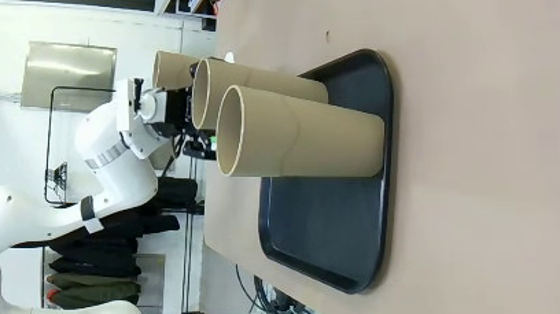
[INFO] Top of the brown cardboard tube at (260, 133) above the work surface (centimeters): 15.9
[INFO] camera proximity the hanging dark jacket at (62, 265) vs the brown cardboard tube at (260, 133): brown cardboard tube
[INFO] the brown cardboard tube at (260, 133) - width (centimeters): 7.2
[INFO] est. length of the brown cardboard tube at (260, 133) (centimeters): 16.8
